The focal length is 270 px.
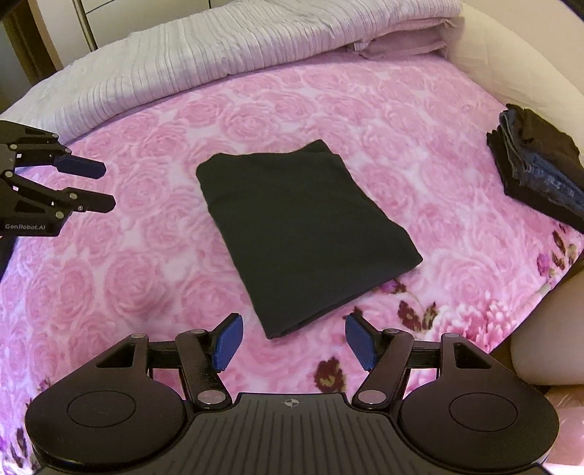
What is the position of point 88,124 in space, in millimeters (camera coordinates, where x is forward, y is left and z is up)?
(504, 505, 326)

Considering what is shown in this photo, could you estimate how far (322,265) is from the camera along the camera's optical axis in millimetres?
348

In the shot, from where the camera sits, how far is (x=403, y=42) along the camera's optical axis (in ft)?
2.027

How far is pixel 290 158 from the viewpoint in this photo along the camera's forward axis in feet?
1.448

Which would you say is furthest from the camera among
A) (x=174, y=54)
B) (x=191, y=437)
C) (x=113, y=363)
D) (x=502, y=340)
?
(x=174, y=54)

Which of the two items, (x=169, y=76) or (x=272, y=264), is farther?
(x=169, y=76)

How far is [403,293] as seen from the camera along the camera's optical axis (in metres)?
0.350

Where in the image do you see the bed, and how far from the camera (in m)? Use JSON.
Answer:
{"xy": [453, 164], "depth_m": 0.460}

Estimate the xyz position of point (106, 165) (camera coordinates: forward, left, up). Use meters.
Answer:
(0.464, 0.381, 0.182)

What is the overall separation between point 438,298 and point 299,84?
0.545 meters

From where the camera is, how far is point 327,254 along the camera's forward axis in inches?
14.04

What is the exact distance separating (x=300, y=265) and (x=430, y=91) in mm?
629

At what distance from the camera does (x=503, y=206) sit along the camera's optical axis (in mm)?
414

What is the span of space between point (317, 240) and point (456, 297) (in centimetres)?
22.9

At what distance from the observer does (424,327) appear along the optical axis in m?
0.328

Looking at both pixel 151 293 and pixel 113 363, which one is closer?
pixel 113 363

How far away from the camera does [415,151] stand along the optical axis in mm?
473

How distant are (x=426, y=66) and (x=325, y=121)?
50.1 centimetres
